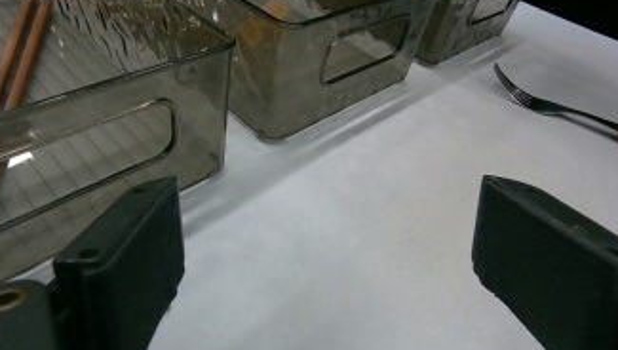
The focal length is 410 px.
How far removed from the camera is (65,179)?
0.200 meters

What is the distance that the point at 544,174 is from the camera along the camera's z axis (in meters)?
0.277

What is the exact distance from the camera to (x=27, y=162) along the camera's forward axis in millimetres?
203

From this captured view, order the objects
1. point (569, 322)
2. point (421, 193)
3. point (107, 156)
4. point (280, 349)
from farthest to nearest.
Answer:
point (421, 193), point (107, 156), point (280, 349), point (569, 322)

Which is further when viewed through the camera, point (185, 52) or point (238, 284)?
point (185, 52)

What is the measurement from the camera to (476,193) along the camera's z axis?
0.252 meters

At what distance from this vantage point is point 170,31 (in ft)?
0.691

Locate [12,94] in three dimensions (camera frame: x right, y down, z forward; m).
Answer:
(-0.170, -0.046, 0.229)

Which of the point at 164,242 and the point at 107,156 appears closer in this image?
the point at 164,242

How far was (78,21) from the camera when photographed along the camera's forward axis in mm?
291

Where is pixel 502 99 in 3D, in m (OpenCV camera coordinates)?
(0.158, -0.061, 0.340)

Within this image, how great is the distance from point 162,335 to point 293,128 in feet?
0.463

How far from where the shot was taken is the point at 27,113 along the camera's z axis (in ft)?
0.412

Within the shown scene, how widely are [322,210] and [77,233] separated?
0.116 metres

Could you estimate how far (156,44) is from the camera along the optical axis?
0.739 ft

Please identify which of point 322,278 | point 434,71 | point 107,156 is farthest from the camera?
point 434,71

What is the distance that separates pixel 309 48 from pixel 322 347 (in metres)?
0.144

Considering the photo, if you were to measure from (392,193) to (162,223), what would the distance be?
0.570 ft

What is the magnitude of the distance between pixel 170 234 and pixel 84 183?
139mm

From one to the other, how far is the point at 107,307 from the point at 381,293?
0.480ft

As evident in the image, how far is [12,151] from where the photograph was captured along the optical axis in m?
0.129

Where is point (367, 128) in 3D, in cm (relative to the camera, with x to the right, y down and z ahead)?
(3.9, -3.1, 27.9)

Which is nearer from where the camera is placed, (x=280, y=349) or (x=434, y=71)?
(x=280, y=349)
